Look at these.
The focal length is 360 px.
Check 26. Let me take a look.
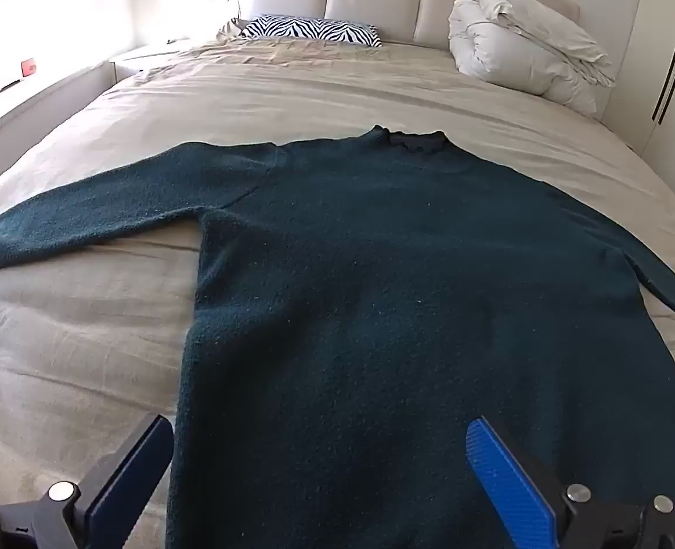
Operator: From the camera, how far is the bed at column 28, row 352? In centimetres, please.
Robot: 16.7cm.
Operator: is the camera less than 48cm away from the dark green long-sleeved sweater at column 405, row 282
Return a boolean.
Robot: True
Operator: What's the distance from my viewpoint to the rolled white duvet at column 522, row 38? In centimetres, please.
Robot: 99.6cm.
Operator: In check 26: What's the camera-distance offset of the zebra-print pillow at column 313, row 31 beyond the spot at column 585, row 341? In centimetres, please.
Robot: 108.6cm.
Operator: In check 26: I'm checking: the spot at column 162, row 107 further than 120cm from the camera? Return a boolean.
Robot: False
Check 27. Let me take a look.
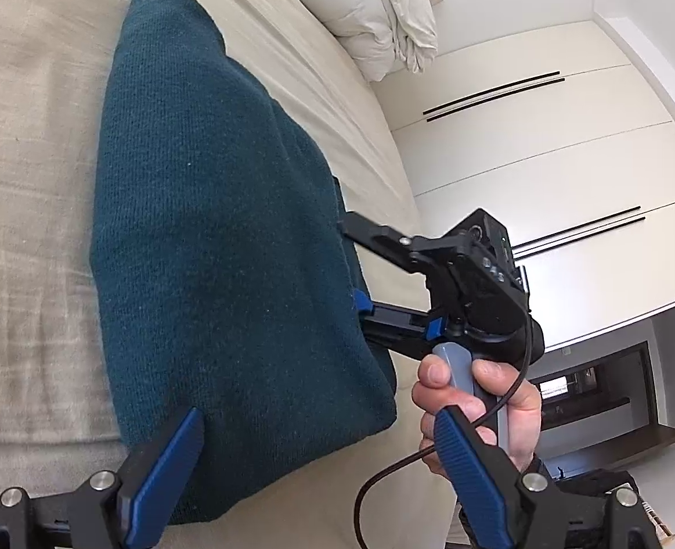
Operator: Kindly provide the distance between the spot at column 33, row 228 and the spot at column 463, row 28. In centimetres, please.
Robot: 257.6cm.
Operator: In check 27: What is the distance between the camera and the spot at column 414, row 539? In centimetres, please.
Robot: 36.9cm.
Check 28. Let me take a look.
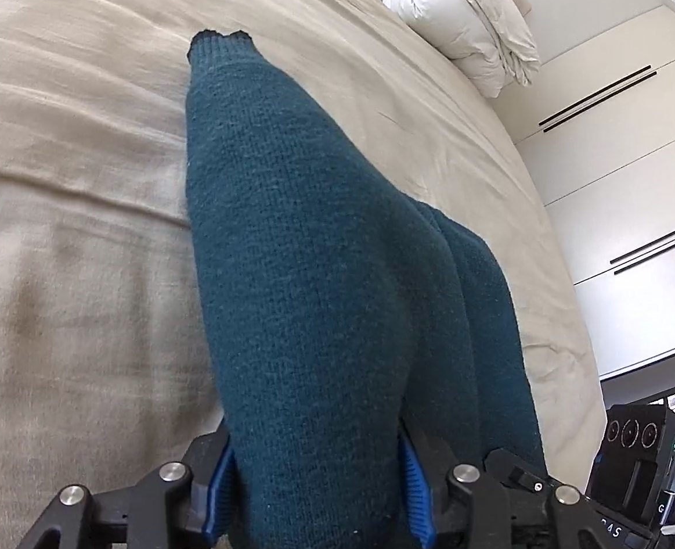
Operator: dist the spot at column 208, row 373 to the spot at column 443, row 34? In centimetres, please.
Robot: 138.4cm.
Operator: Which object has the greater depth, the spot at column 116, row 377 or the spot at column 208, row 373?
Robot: The spot at column 208, row 373.
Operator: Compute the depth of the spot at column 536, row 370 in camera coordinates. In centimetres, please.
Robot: 39.1cm.
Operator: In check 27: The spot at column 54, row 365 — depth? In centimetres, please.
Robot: 9.7cm.
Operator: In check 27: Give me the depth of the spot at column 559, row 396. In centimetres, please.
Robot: 346.5cm.
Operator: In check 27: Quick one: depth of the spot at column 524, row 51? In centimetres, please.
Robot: 182.4cm.
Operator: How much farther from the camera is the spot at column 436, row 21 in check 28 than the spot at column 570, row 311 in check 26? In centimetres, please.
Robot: 73.8cm.
